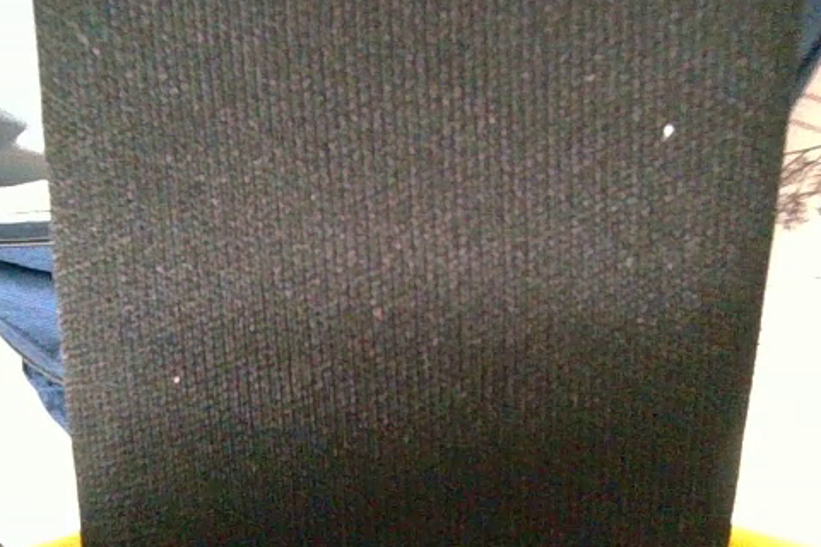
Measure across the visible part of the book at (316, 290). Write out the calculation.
Actual span ≈ 6.2 cm
Opposite edges: (59, 290), (763, 290)
Apparent span = 763 - 59 = 704 px
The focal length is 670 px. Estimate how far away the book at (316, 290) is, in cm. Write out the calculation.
Depth = focal length × actual span / apparent span = 670 × 6.2 / 704 = 5.9 cm
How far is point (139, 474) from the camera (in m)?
0.062
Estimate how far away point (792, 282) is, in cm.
18.2
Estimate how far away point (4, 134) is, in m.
0.206
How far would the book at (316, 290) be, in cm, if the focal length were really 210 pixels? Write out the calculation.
Depth = focal length × actual span / apparent span = 210 × 6.2 / 704 = 1.8 cm
